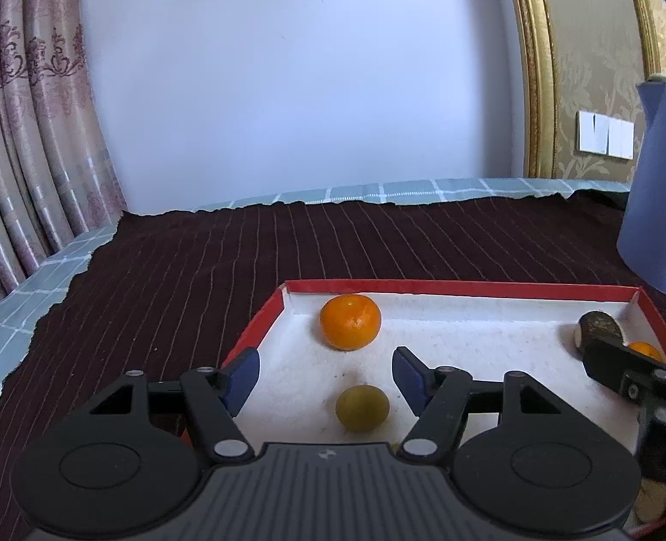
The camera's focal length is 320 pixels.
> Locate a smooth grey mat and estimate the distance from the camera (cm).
I can't see the smooth grey mat here.
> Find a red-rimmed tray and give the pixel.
(x=459, y=287)
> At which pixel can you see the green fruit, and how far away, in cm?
(x=362, y=408), 16.6 cm
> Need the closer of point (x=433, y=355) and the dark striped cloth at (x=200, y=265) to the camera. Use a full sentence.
Point (x=433, y=355) and the dark striped cloth at (x=200, y=265) differ in depth, and the closer of them is point (x=433, y=355).
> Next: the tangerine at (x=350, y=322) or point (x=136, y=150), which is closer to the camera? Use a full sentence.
Of the tangerine at (x=350, y=322) and point (x=136, y=150), the shallower in depth is the tangerine at (x=350, y=322).
